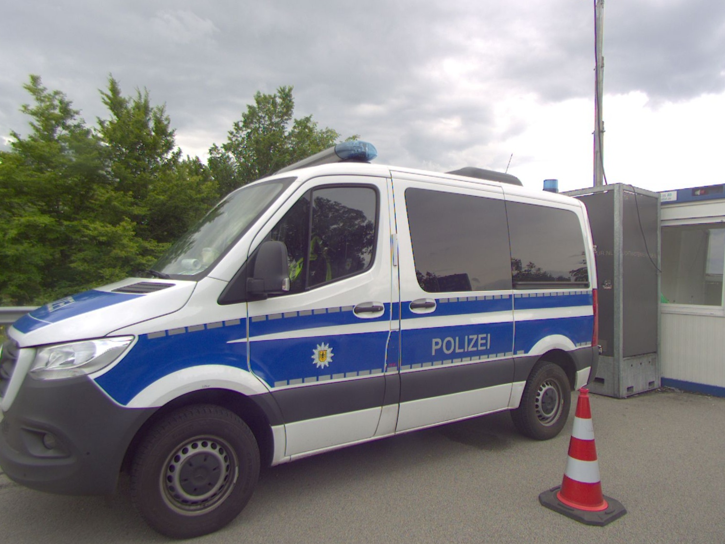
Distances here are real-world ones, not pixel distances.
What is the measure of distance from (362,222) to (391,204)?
0.27 m

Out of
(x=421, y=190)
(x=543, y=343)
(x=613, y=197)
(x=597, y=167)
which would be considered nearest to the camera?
(x=421, y=190)

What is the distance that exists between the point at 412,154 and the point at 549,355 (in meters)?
2.51

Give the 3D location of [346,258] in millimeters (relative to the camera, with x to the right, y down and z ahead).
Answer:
(-129, -100, 3678)

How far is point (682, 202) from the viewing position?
680 cm

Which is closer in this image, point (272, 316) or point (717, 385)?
point (272, 316)

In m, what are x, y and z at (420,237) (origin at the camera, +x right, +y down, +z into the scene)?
(0.43, -0.25, 3.57)

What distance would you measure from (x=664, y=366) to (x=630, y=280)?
151 centimetres

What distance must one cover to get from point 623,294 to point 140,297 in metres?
6.04

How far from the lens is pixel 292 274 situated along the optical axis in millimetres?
4777

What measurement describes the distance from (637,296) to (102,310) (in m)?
6.55

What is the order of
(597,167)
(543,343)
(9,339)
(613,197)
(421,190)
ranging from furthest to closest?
(597,167) → (613,197) → (543,343) → (421,190) → (9,339)

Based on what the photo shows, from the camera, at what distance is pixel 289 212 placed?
463 centimetres

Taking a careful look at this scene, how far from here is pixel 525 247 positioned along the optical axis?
4.62 metres

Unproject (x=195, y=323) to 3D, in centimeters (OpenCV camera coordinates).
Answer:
(-94, 28, 263)

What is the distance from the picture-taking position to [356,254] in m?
3.54

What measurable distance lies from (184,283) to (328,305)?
37.4 inches

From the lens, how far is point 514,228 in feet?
16.2

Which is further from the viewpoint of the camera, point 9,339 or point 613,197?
point 613,197

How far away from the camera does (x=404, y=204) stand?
3603 millimetres

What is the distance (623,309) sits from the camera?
640 cm

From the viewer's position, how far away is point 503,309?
4.13m
